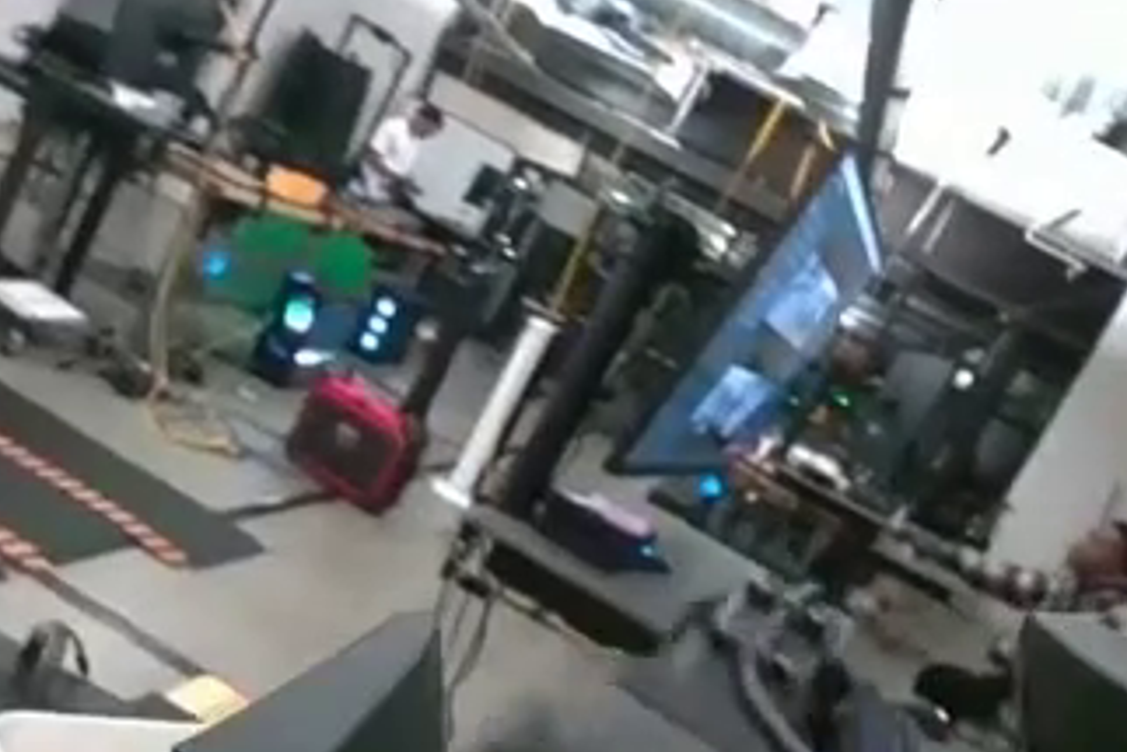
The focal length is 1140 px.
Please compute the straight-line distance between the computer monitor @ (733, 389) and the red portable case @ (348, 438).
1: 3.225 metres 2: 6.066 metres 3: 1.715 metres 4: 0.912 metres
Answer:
1
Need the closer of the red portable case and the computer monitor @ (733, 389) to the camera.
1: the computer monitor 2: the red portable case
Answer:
1
